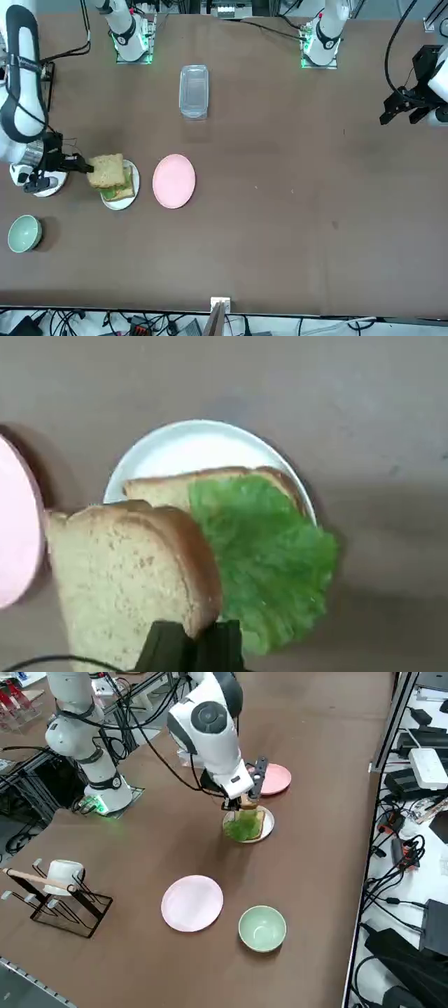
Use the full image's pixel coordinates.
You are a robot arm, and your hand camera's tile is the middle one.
The distance from the camera to the spot at (271, 613) comes out to 272 mm.
From the lens, the plate @ (199, 442) is about 313 mm away.
The estimated depth of the spot at (241, 537) from the camera is 272 mm.
The camera depth at the spot at (316, 496) is 292 mm.
Seen from the camera, the spot at (50, 474) lies at a depth of 387 mm.
